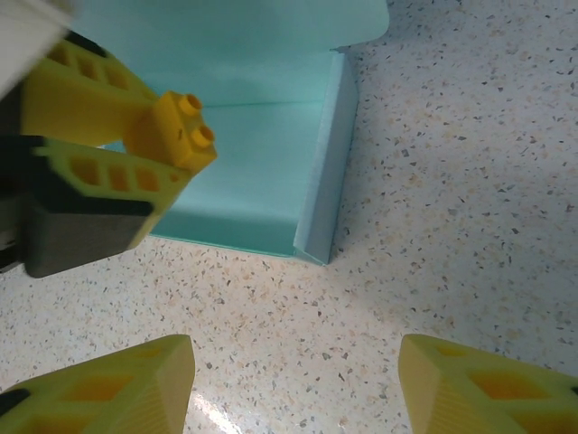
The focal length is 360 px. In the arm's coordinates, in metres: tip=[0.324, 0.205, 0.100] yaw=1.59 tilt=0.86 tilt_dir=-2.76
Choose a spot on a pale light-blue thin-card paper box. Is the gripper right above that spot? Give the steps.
Pale light-blue thin-card paper box: at (262, 63)
Where the gripper would land: (365, 345)
Offset right in the image ≈ -0.037 m
Offset up in the image ≈ 0.147 m
Image right, in the arm's axes = (cos(yaw), sin(yaw)) = (cos(1.59), sin(1.59)) = (-0.019, 1.000)
Image up, in the arm's axes = (-sin(yaw), cos(yaw)) = (-1.000, -0.019)
Move = offset right × image right + offset up × image up = -0.037 × (-0.019, 1.000) + 0.147 × (-1.000, -0.019) = (-0.146, -0.040) m
Goal = tip + move = (0.324, 0.205) + (-0.146, -0.040) = (0.178, 0.165) m
Distance to move = √((-0.146)² + (-0.040)²) = 0.151 m
Lined up (within 0.02 m)? 0.151 ≥ 0.02, so no
